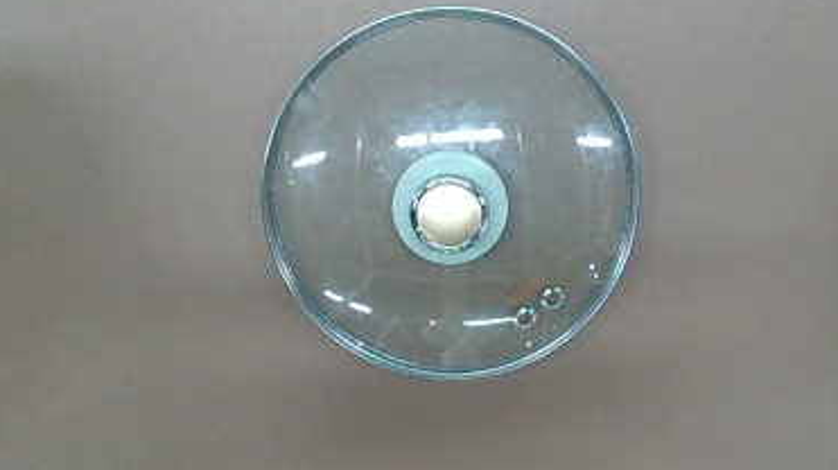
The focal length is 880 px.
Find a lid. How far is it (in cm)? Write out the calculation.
Position in the image: (450, 190)
Edge pixels: (263, 192), (638, 192)
Span in pixels = 638 - 263 = 375 px
Physical span ≈ 23.9 cm
Distance = focal length · physical span / span in pixels = 880 · 23.9 / 375 = 56.1 cm
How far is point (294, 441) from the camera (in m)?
0.594
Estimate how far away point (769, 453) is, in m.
0.582
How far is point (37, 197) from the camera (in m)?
0.571
